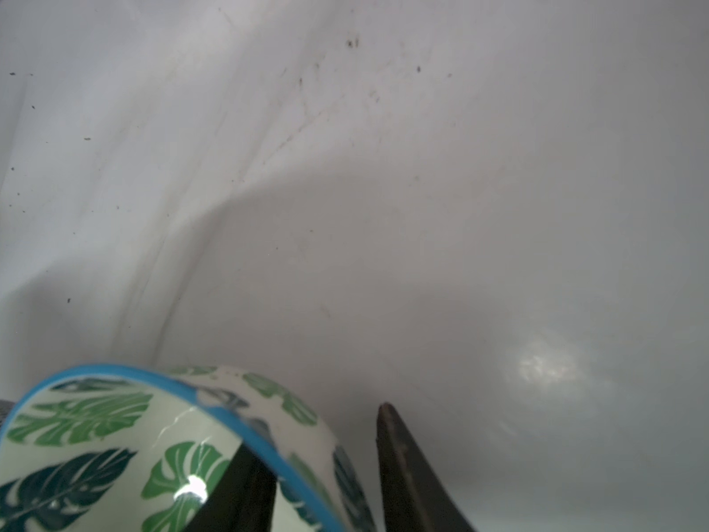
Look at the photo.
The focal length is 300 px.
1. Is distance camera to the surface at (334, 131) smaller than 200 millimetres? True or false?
true
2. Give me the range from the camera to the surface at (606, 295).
85 millimetres, roughly.
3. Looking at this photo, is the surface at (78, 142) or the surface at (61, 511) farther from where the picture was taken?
The surface at (78, 142) is the more distant one.
